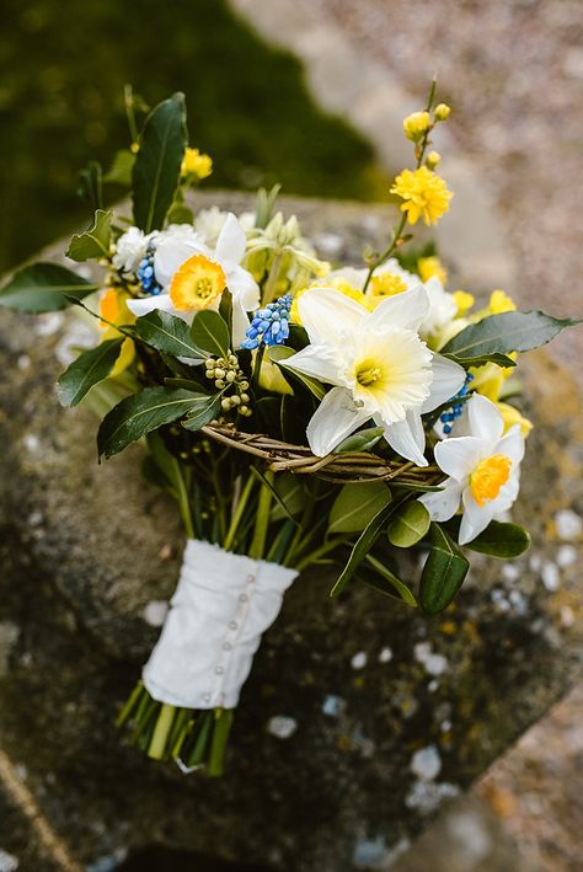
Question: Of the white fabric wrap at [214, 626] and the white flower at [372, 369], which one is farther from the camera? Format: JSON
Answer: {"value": "white fabric wrap"}

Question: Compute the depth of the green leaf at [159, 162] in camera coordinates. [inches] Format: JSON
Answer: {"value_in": 32.5}

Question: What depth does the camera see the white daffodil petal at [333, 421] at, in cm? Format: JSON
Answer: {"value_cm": 74.4}

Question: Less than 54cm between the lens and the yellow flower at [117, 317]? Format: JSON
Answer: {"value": false}

